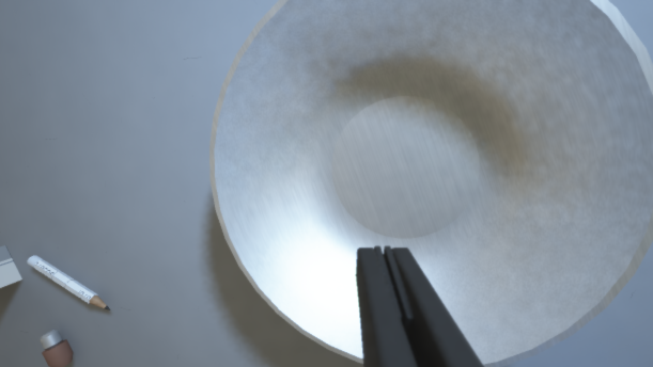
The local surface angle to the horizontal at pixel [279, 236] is 47 deg.
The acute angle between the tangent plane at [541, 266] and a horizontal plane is 47 deg.
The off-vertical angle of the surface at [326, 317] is 32 deg.
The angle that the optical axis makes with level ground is 70 deg.
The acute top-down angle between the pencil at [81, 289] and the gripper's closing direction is 21 deg.
